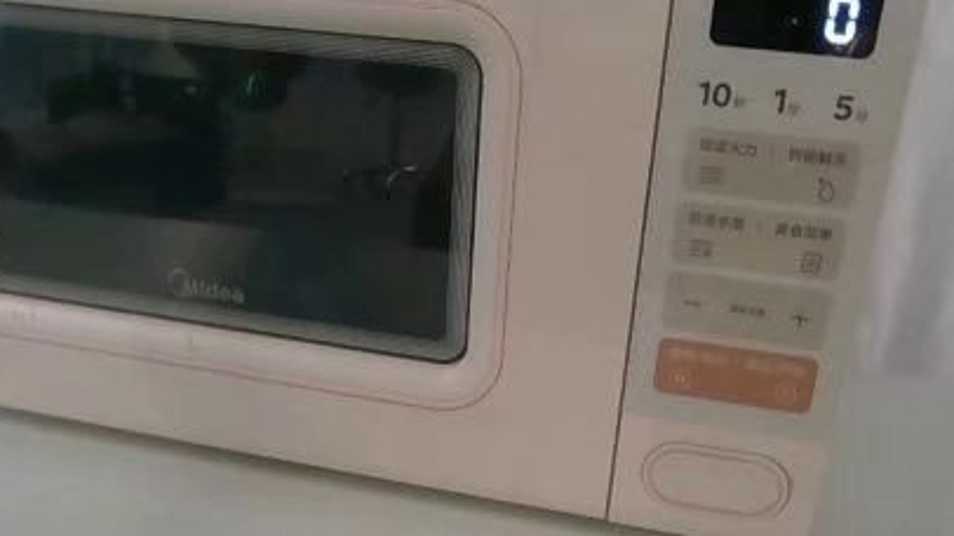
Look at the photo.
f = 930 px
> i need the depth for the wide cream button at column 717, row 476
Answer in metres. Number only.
0.360
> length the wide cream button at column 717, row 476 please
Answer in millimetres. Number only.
57
